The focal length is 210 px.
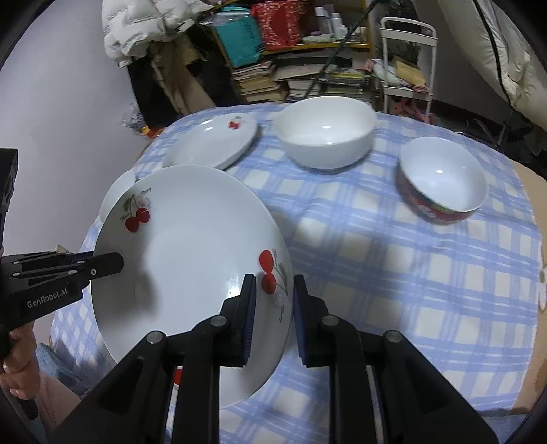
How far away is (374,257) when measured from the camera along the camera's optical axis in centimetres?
19.4

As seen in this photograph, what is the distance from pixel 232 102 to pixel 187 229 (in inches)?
44.34

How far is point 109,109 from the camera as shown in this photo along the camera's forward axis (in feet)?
2.590

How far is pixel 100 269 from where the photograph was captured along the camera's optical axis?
0.437ft

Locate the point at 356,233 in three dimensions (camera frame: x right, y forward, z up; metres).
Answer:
(0.089, 0.211, -0.007)

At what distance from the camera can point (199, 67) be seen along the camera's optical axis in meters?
0.824

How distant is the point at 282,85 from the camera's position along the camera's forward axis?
34.86 inches

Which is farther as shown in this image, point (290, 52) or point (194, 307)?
point (290, 52)

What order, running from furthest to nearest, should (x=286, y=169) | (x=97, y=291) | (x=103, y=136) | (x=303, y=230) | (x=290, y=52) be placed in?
(x=103, y=136), (x=290, y=52), (x=286, y=169), (x=303, y=230), (x=97, y=291)

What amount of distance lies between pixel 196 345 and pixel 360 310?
161 mm

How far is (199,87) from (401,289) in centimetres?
115.7

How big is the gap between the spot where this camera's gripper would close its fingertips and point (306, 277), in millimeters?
83

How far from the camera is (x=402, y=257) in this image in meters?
0.184

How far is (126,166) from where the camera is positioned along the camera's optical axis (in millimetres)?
1033

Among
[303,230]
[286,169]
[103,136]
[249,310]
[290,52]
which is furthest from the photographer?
[103,136]

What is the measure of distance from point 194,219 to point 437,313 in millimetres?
240

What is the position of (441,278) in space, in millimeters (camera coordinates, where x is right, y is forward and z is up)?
(169, 157, -52)

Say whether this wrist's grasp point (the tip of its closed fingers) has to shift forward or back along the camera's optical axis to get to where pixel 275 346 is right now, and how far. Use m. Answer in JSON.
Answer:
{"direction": "back", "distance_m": 0.024}

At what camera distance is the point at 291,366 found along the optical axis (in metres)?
0.167

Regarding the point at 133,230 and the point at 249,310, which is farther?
the point at 133,230

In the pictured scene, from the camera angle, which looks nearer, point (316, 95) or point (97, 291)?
point (97, 291)

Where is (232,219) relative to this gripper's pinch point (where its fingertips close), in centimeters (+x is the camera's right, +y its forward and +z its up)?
(-3.0, 1.9, 4.2)

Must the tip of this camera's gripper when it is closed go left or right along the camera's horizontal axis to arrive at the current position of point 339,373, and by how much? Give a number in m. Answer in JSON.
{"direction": "right", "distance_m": 0.019}

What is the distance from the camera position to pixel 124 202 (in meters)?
0.154

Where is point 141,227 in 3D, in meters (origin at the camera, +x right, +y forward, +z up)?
(-0.120, 0.166, -0.001)

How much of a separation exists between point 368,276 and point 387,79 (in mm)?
729

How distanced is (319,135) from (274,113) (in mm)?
131
